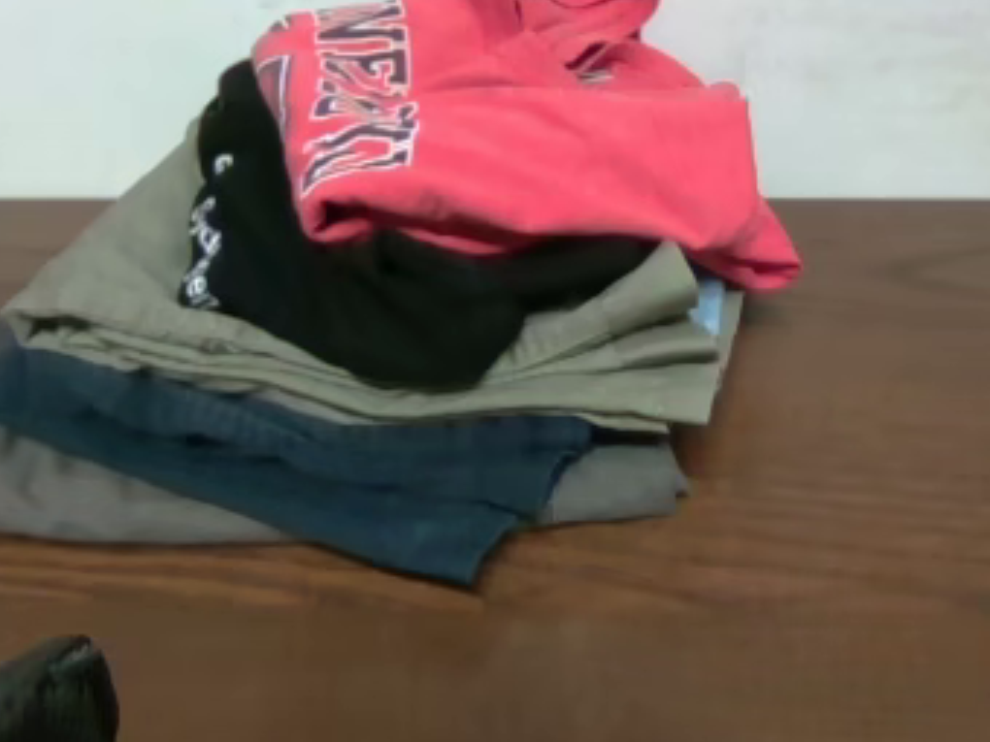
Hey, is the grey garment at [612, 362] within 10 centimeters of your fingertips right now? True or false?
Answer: false
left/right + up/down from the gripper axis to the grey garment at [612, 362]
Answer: right: 1.8 centimeters, down: 8.6 centimeters
